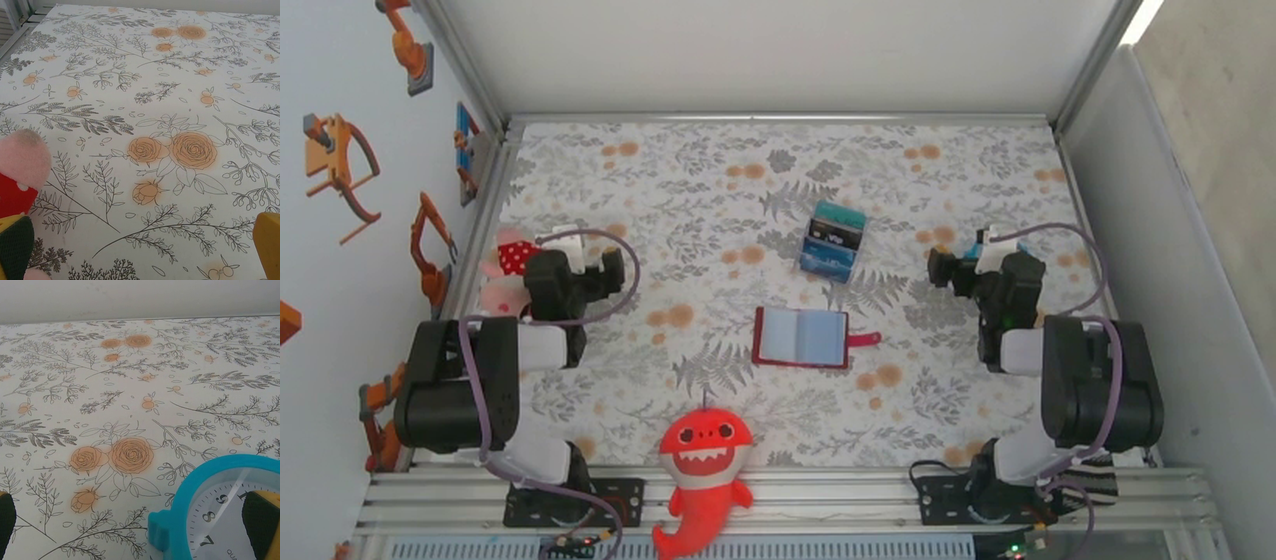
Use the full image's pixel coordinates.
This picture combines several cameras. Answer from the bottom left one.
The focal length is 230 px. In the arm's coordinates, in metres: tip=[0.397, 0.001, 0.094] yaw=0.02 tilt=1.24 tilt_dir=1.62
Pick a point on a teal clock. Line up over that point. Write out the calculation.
Teal clock: at (214, 481)
Spot straight below the gripper: (138, 557)
Offset right in the picture: about 0.053 m
Offset up in the picture: about 0.036 m
Picture right, in the arm's axes = (cos(yaw), sin(yaw)) = (cos(0.02), sin(0.02)) = (1.000, 0.020)
Picture up, in the arm's axes = (-sin(yaw), cos(yaw)) = (-0.020, 1.000)
Move = offset right * picture right + offset up * picture up = 0.053 * (1.000, 0.020) + 0.036 * (-0.020, 1.000) = (0.052, 0.037) m
Goal = tip + move = (0.397, 0.001) + (0.052, 0.037) = (0.449, 0.038) m
Distance to move = sqrt(0.052^2 + 0.037^2) = 0.064 m
Lined up already (within 0.02 m)? 0.064 >= 0.02, so no
